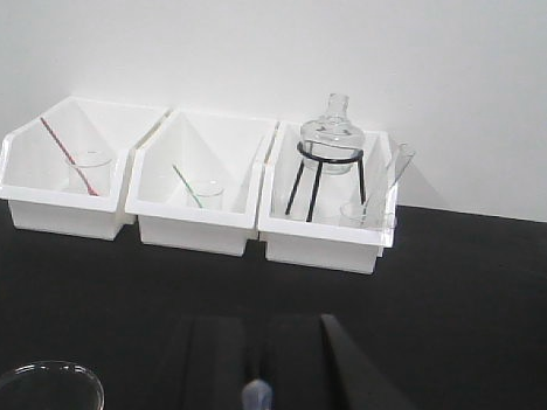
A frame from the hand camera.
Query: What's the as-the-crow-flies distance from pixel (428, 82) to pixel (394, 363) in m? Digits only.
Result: 0.408
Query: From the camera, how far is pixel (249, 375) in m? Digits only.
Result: 0.096
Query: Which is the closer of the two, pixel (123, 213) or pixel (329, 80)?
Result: pixel (123, 213)
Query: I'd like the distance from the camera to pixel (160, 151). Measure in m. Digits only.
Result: 0.731
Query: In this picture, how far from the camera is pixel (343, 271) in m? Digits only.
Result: 0.684
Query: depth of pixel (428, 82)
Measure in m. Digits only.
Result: 0.788
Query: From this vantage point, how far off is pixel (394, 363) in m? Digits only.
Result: 0.549
